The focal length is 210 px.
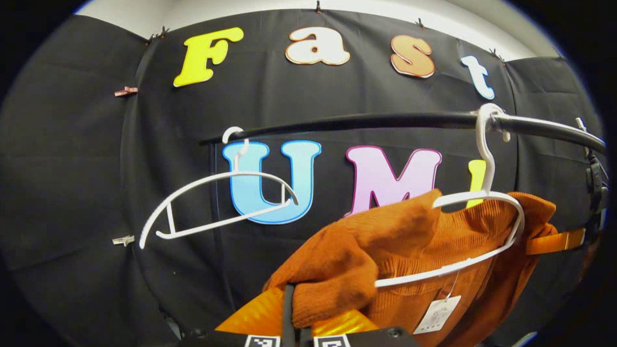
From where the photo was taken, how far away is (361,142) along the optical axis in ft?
2.297

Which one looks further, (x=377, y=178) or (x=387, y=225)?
(x=377, y=178)

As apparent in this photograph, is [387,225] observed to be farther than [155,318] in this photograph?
No

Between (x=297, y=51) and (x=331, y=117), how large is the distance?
666mm

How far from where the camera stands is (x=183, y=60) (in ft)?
2.235

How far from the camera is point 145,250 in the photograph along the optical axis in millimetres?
663

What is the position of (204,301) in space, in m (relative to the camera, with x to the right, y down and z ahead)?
(-0.491, 0.688, 0.720)

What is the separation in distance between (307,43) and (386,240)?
876 mm

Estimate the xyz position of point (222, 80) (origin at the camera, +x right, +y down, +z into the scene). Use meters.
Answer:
(-0.334, -0.425, 0.698)

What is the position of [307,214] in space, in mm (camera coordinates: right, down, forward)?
(-4, 162, 717)

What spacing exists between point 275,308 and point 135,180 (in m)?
0.921

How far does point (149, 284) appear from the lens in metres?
0.648

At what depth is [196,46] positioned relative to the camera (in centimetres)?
68.4

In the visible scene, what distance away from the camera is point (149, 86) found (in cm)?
67.1

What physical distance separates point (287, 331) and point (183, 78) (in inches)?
38.52

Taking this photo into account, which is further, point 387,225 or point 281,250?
point 281,250

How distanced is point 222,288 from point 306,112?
906 mm

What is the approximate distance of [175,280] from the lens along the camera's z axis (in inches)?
27.40

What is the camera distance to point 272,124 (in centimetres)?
71.6

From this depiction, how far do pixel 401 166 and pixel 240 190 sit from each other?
0.586 metres

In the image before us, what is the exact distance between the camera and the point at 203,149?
70.5cm
